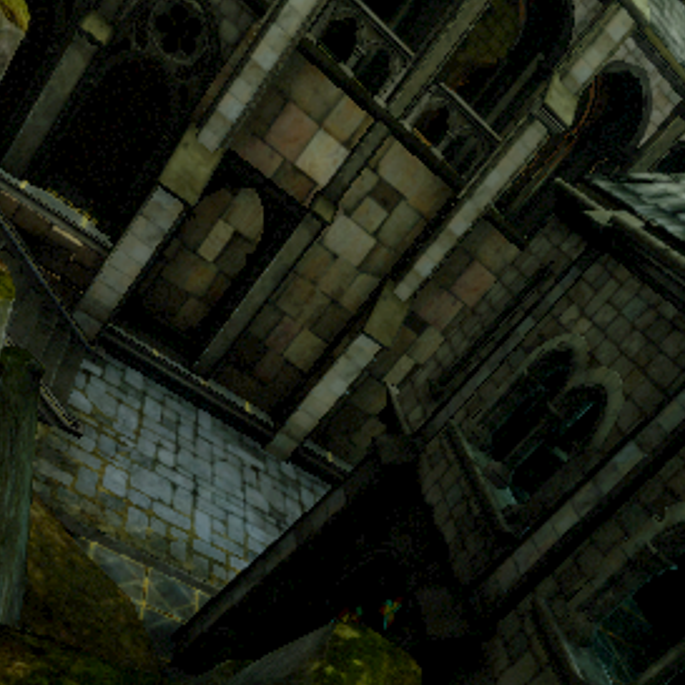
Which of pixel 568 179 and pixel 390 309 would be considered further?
pixel 568 179

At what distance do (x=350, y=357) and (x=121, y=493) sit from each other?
7588 millimetres

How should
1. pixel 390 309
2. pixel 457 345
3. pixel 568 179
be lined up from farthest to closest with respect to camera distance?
pixel 568 179, pixel 390 309, pixel 457 345

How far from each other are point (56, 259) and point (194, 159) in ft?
13.2

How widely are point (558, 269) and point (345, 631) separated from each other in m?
8.03

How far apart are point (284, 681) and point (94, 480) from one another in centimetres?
1244

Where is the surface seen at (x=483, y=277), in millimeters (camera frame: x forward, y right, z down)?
(22400, 3892, -1623)

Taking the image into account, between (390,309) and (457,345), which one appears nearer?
(457,345)

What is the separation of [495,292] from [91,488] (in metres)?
8.71

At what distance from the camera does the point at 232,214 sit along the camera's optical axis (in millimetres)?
20946

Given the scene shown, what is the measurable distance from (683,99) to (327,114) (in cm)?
920

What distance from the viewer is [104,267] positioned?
65.5 feet

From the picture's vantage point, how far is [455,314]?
22735 millimetres

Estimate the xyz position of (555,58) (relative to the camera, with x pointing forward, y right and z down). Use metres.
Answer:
(20.77, 5.25, -6.66)

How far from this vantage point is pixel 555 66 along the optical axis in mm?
20786

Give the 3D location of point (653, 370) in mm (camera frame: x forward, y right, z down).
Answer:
(8655, 3409, 337)

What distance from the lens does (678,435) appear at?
759 centimetres

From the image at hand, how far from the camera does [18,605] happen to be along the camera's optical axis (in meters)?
9.33

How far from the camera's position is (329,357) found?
22.3 meters

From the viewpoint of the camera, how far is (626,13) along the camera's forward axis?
65.7 ft

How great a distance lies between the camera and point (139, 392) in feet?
67.0

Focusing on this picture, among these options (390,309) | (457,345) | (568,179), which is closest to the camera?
(457,345)
